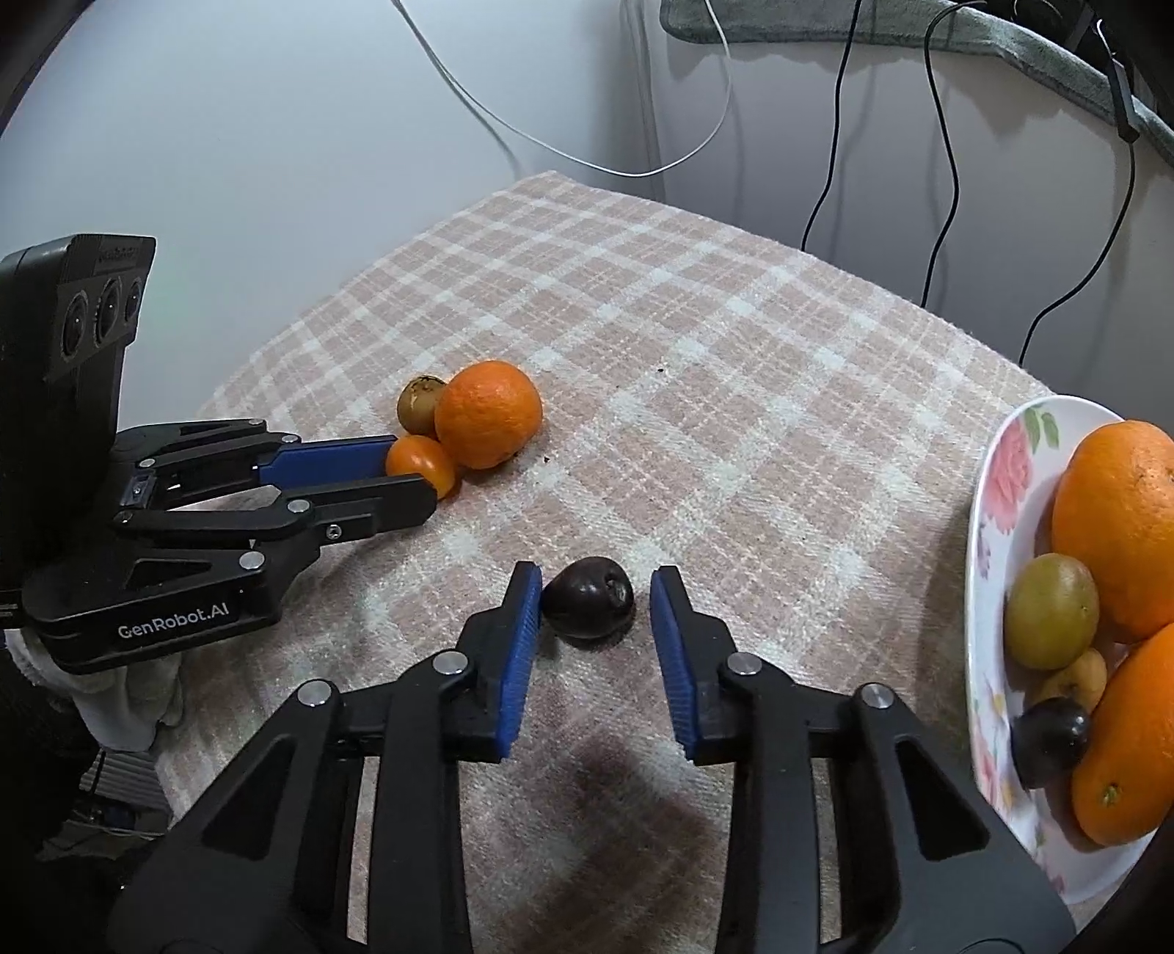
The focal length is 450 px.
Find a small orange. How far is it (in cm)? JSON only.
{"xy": [491, 409], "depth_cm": 14.4}
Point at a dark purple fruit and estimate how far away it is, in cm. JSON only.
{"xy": [588, 604], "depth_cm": 11.2}
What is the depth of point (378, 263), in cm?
29.4
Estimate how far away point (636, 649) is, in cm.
11.9
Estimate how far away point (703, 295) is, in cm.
20.1
